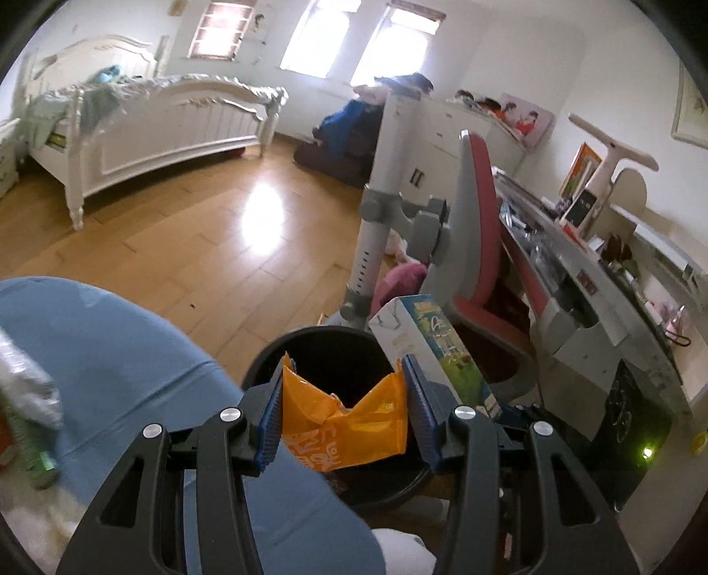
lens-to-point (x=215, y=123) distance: 4.8 feet
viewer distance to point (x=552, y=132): 4.7 feet
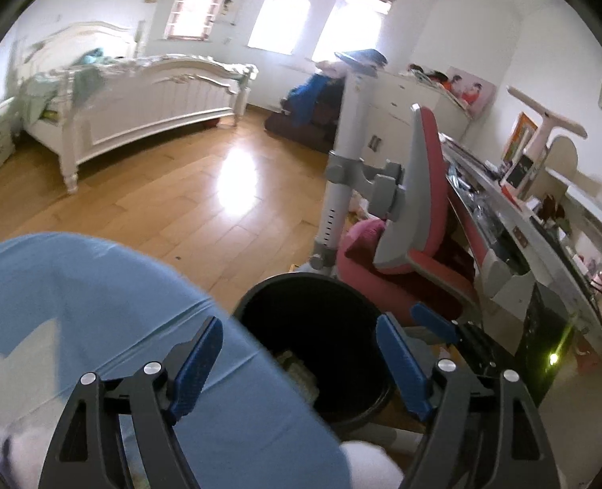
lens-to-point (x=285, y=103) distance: 7.6 feet
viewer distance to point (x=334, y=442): 0.5 feet
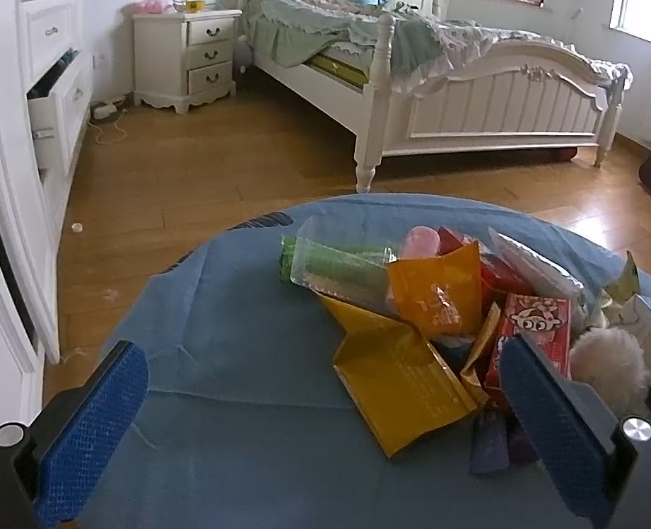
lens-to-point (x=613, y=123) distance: 7.3 feet
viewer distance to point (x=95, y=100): 7.1 feet
